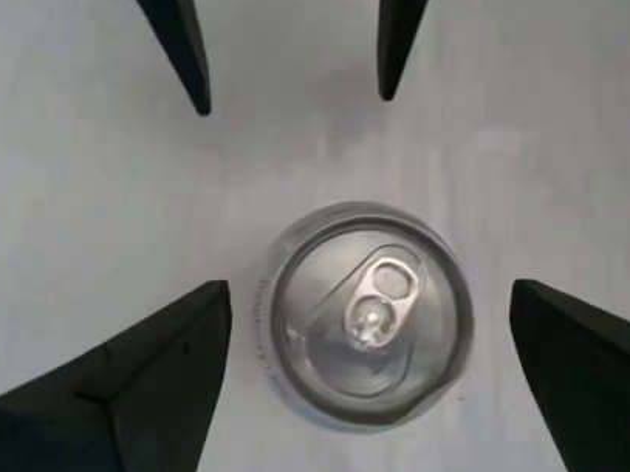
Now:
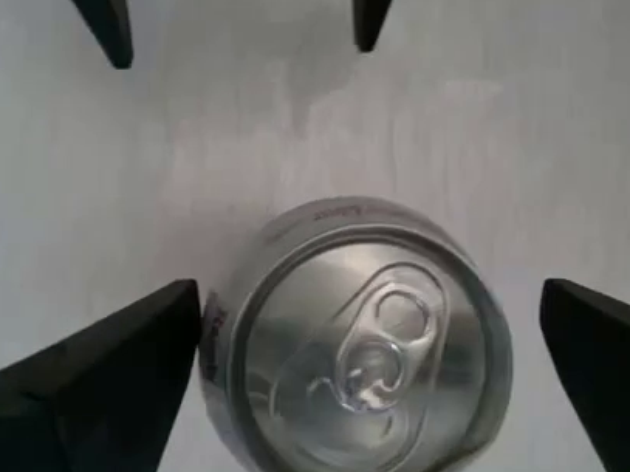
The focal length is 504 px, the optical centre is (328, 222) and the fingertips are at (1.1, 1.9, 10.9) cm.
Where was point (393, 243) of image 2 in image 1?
[386, 231]
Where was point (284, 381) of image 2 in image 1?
[308, 327]
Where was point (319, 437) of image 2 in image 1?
[335, 369]
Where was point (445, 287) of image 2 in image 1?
[423, 261]
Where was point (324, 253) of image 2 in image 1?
[335, 237]
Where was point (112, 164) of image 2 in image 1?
[188, 195]
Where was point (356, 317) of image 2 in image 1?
[359, 282]
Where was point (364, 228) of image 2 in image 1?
[363, 218]
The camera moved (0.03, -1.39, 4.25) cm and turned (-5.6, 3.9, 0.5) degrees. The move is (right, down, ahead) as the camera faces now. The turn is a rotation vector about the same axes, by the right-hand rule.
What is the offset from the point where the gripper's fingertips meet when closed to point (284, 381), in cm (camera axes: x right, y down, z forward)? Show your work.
Match in image 1: (308, 327)
Lens distortion: small
Corrected for the turn = (308, 327) rotated by (5.6, -3.9, -0.5) degrees = (275, 277)
Parallax in y = 277 − 381 = -104 px
Pixels from centre = 277 − 222 = 55 px
Depth = (focal length × move down − pixels from centre × move ahead) / parallax = (504 × (-1.39) − 55 × 4.25) / (-104) = (-700.56 − 233.75) / (-104) = -934.31 / (-104) = 9.0 cm
Right of the camera = (x − centre x) × depth / focal length = (284 − 328) × 9.0 / 504 = -0.8 cm
Down from the camera = (y − centre y) × depth / focal length = (381 − 222) × 9.0 / 504 = 2.8 cm
From the fingertips = (right, down, depth) − fingertips = (-0.8, 2.8, 9.0) − (1.1, 1.9, 10.9) = (-1.9, 0.9, -1.9) cm
If I closed now, would that point be between the fingertips? yes
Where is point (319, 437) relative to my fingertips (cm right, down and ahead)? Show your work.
Match in image 1: (335, 369)
Lens distortion: small
Corrected for the turn = (335, 369) rotated by (5.6, -3.9, -0.5) degrees = (302, 317)
Parallax in y = 317 − 437 = -120 px
Pixels from centre = 317 − 222 = 95 px
Depth = (focal length × move down − pixels from centre × move ahead) / parallax = (504 × (-1.39) − 95 × 4.25) / (-120) = (-700.56 − 403.75) / (-120) = -1104.31 / (-120) = 9.2 cm
Right of the camera = (x − centre x) × depth / focal length = (319 − 328) × 9.2 / 504 = -0.2 cm
Down from the camera = (y − centre y) × depth / focal length = (437 − 222) × 9.2 / 504 = 3.9 cm
From the fingertips = (right, down, depth) − fingertips = (-0.2, 3.9, 9.2) − (1.1, 1.9, 10.9) = (-1.3, 2.0, -1.7) cm
If I closed now, would that point be between the fingertips? maybe
